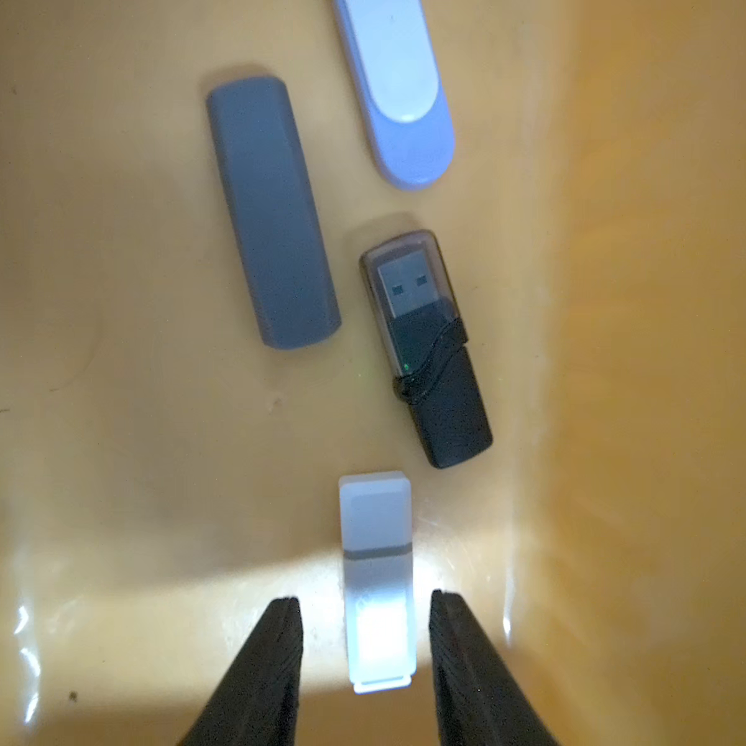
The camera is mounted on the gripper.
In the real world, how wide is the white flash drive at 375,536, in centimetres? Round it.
2 centimetres
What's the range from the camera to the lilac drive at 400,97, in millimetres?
93 millimetres
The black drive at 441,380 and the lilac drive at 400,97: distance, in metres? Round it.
0.06 metres
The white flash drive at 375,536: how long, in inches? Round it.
2 inches
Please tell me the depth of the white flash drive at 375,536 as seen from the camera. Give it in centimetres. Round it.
11 centimetres
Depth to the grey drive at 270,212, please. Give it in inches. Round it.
4 inches
